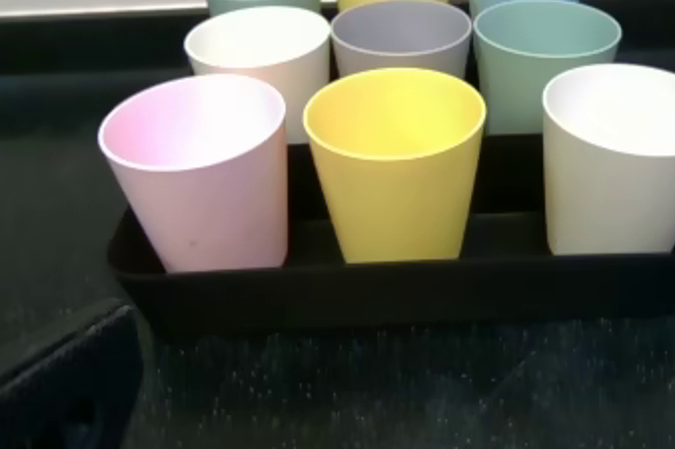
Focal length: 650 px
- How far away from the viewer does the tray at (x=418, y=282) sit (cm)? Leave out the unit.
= 27
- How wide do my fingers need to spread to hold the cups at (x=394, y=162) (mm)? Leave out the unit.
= 64
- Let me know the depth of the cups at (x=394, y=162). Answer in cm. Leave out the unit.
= 24
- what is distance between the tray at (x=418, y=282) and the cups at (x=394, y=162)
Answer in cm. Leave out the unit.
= 6
